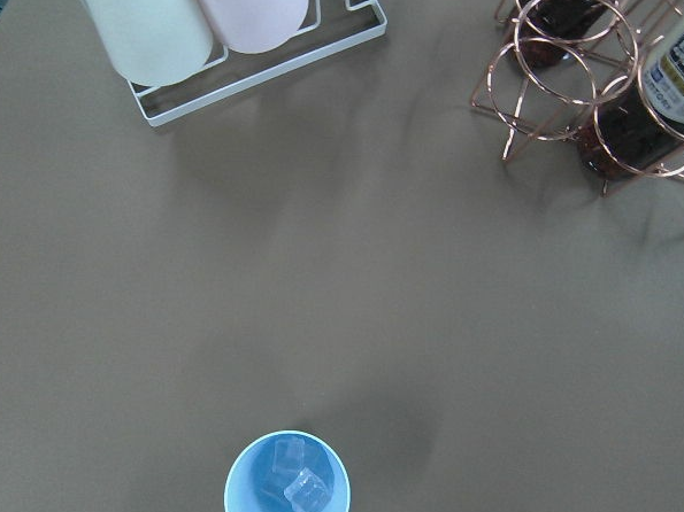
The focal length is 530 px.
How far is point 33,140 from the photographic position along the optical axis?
17.48 inches

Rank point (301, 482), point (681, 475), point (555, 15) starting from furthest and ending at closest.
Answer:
1. point (555, 15)
2. point (681, 475)
3. point (301, 482)

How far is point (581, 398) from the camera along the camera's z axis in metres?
0.43

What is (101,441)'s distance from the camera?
1.314 ft

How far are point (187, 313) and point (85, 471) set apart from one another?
0.450ft

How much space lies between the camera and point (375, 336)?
0.43 metres

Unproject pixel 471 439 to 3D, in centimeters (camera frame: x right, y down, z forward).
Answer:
(10.1, 14.2, 41.6)

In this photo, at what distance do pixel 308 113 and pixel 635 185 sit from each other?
0.29 metres

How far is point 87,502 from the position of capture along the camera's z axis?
0.39 metres

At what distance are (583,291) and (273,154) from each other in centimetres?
28.2

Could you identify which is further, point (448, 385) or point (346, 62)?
point (346, 62)

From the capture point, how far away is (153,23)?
0.33 meters

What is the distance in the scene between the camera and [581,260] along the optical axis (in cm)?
44.9

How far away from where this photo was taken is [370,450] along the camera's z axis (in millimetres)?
410

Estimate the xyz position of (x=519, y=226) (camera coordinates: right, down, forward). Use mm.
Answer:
(149, -25, 452)

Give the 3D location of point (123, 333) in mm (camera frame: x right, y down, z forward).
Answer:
(-171, 61, 417)

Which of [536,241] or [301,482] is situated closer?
[301,482]

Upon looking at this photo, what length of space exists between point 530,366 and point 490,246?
0.335 feet

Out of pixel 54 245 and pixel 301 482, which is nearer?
pixel 301 482

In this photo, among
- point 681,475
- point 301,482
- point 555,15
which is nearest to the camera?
point 301,482

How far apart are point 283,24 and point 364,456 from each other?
31.7cm

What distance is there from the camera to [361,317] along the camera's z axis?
43.0cm

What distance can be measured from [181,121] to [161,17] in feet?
0.43
